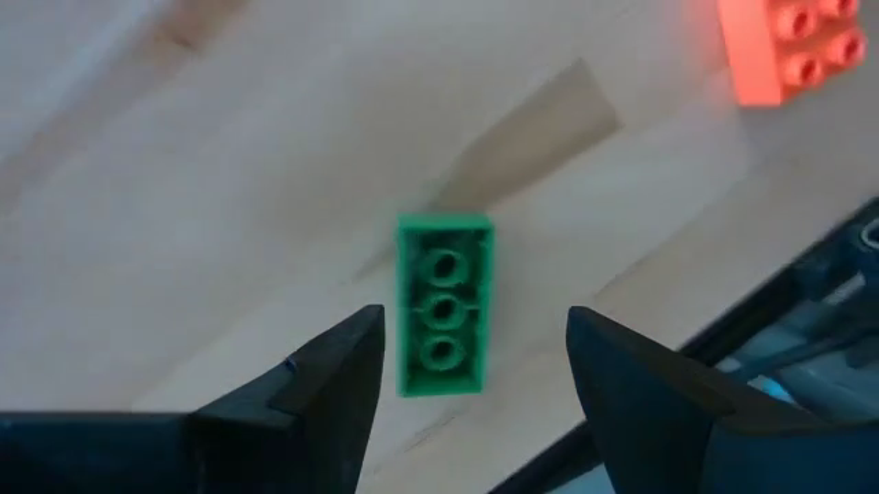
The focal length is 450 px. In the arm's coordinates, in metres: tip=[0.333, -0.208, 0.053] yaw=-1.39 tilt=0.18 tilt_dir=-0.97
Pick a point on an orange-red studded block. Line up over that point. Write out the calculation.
Orange-red studded block: at (794, 39)
Spot straight below the gripper: (452, 274)
Offset right in the image ~ 0.114 m
Offset up in the image ~ 0.076 m
Image right, in the arm's axes = (cos(yaw), sin(yaw)) = (cos(-1.39), sin(-1.39)) = (0.180, -0.984)
Image up, in the arm's axes = (-sin(yaw), cos(yaw)) = (0.984, 0.180)
Move = offset right * image right + offset up * image up = 0.114 * (0.180, -0.984) + 0.076 * (0.984, 0.180) = (0.095, -0.098) m
New position = tip + move = (0.333, -0.208) + (0.095, -0.098) = (0.428, -0.306) m
Length of the move = sqrt(0.095**2 + (-0.098)**2) = 0.136 m
Lined up before moving (within 0.02 m)? 0.136 >= 0.02, so no
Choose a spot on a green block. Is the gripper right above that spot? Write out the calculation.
Green block: at (444, 240)
Spot straight below the gripper: (452, 274)
Offset right in the image ~ -0.002 m
Offset up in the image ~ 0.011 m
Image right, in the arm's axes = (cos(yaw), sin(yaw)) = (cos(-1.39), sin(-1.39)) = (0.180, -0.984)
Image up, in the arm's axes = (-sin(yaw), cos(yaw)) = (0.984, 0.180)
Move = offset right * image right + offset up * image up = -0.002 * (0.180, -0.984) + 0.011 * (0.984, 0.180) = (0.010, 0.004) m
New position = tip + move = (0.333, -0.208) + (0.010, 0.004) = (0.343, -0.204) m
Length of the move = sqrt(0.010**2 + 0.004**2) = 0.011 m
Lined up (within 0.02 m)? 0.011 < 0.02, so yes
